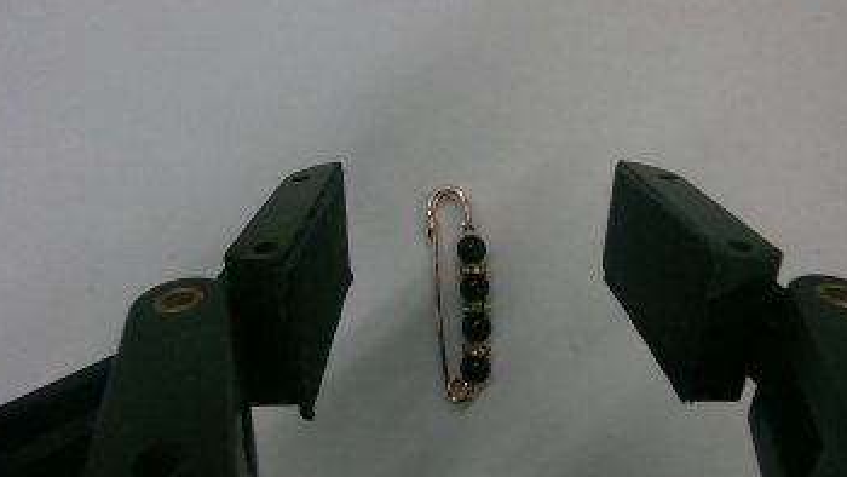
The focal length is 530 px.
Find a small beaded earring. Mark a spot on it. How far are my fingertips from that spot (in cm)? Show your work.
Where the fingertips would meet: pixel (466, 202), depth ~ 10.8 cm
Small beaded earring: pixel (475, 328), depth ~ 13.7 cm
Forward = object depth - fingertip depth = 13.7 - 10.8 = 2.9 cm
Right of the fingertips ~ 0.4 cm
Down from the fingertips ~ 3.1 cm
Distance = sqrt(forward**2 + right**2 + down**2) = sqrt(2.9**2 + 0.4**2 + 3.1**2) = 4.3 cm
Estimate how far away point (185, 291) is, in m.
0.075
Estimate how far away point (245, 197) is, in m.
0.149
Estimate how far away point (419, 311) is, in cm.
14.2
